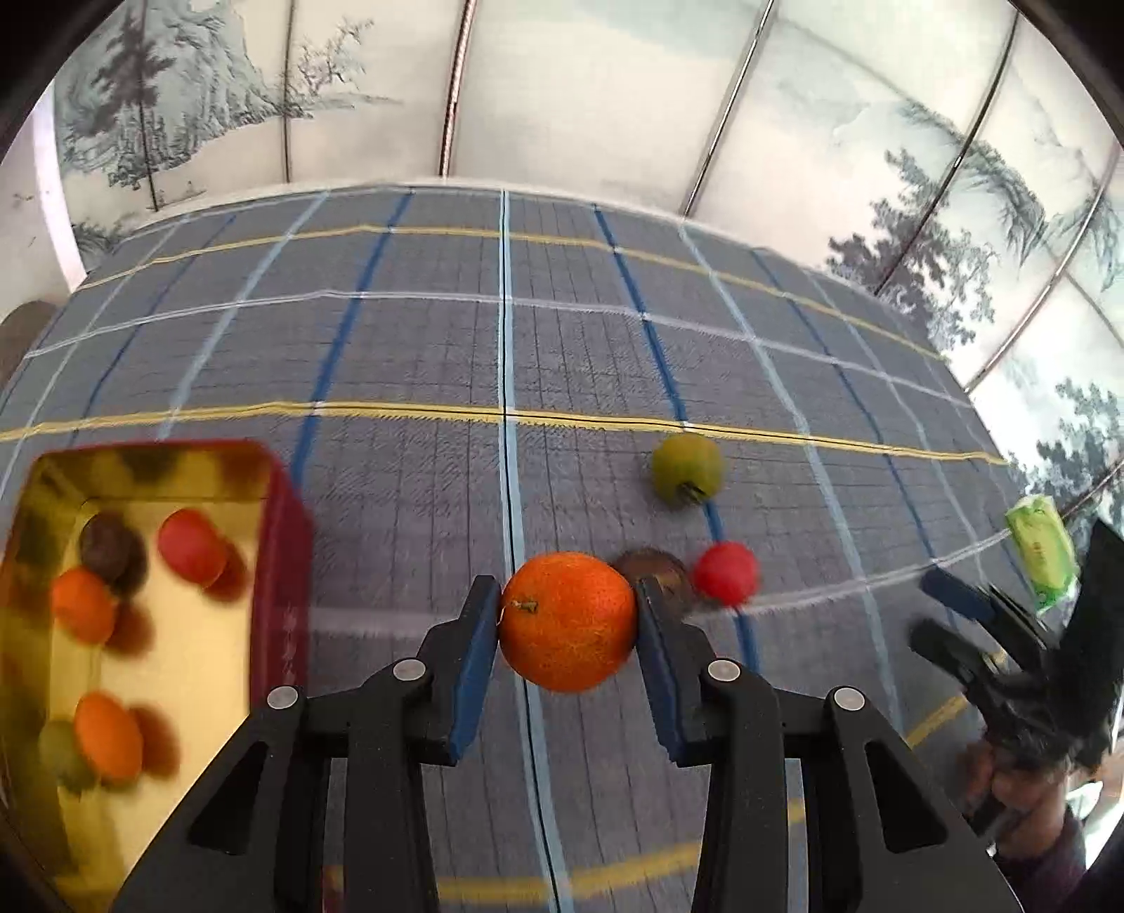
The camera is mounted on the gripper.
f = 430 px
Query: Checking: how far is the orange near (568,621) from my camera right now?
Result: about 10.0 cm
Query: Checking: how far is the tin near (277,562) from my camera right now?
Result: about 12.0 cm
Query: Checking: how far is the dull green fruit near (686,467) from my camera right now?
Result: about 19.4 cm
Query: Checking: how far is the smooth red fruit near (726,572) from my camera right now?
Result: about 17.2 cm
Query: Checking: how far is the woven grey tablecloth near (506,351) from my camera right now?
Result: about 25.2 cm
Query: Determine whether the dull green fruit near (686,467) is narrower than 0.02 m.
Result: no
